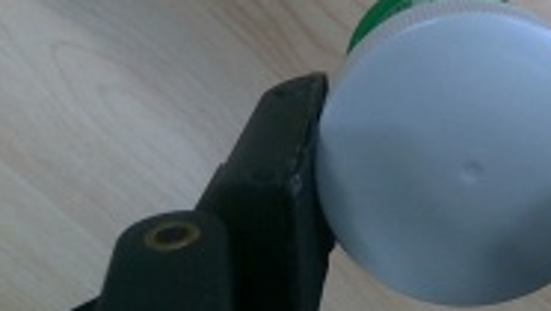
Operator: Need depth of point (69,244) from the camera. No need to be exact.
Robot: 26 cm
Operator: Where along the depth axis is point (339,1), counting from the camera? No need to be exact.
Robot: 21 cm
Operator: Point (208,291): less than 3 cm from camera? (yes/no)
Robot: no
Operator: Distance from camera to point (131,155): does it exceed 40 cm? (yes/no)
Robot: no
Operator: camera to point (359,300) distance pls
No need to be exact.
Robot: 24 cm
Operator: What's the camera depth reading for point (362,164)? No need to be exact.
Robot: 8 cm
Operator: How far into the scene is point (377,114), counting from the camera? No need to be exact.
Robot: 8 cm
